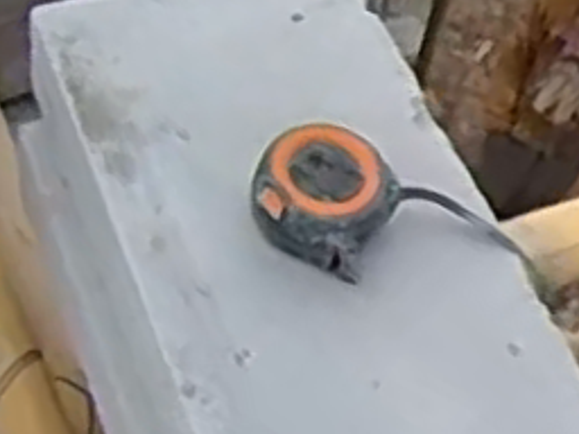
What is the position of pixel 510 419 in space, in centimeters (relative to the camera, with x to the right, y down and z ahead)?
(10.8, 10.0, 69.9)

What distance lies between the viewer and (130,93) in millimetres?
771

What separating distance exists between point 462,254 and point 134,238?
17.3 cm

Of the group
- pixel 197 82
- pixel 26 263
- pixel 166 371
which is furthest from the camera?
pixel 26 263

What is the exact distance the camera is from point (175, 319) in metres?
0.69

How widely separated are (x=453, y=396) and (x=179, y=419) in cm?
13.7

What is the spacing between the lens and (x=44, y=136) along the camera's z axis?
2.641 ft

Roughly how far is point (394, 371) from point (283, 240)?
0.280 ft

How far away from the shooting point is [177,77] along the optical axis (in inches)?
30.65

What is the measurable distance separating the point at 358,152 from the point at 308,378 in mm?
120

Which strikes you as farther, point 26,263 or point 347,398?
point 26,263

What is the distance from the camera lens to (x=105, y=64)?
77.5cm

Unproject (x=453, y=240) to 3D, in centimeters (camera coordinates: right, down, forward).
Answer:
(8.6, 1.2, 74.6)

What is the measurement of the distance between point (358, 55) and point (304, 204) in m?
0.14

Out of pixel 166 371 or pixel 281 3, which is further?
pixel 281 3

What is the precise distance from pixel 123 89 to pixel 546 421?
287 millimetres

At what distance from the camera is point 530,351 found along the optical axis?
2.350 feet

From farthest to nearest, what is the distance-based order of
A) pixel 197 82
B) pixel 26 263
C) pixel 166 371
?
pixel 26 263
pixel 197 82
pixel 166 371

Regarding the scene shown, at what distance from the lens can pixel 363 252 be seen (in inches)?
28.23

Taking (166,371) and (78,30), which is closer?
(166,371)

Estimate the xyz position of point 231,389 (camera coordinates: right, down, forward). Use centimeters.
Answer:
(-2.8, 8.4, 67.7)

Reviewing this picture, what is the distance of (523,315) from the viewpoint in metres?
0.73

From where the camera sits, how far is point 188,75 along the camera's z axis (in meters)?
0.78
